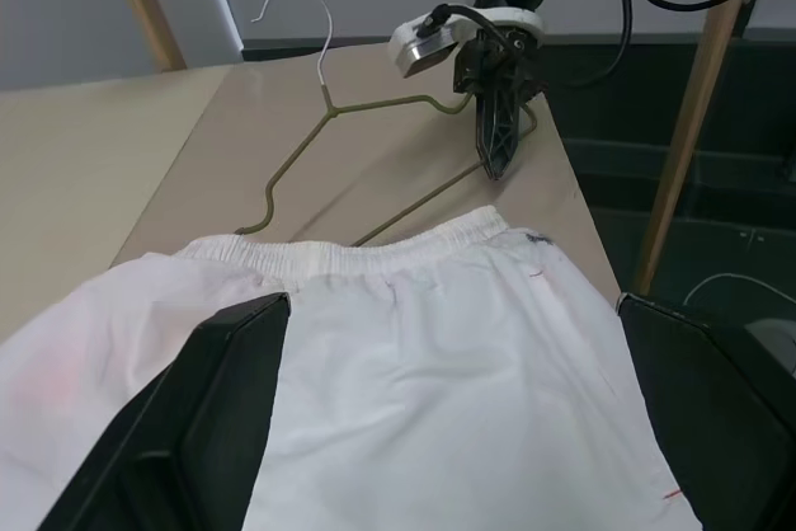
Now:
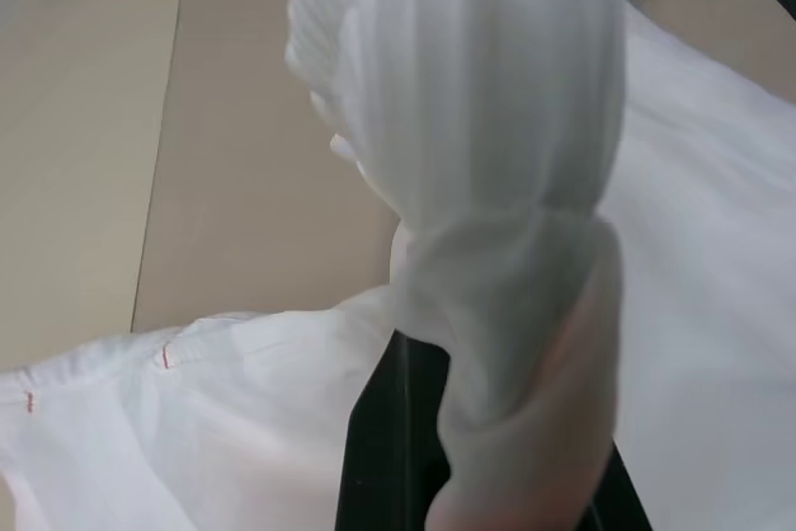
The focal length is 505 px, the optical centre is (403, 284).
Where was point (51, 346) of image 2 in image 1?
out of view
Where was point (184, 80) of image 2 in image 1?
[167, 202]
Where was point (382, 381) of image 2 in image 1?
on the gripper
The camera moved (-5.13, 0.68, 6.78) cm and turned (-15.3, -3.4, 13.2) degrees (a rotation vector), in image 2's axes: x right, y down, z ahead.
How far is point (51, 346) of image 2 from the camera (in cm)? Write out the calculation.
In image 1: out of view, so can't triangulate
Estimated depth ≈ 28.4 cm
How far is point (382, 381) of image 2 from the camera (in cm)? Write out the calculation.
In image 1: it moves with the camera, so can't triangulate
Estimated depth ≈ 8.4 cm
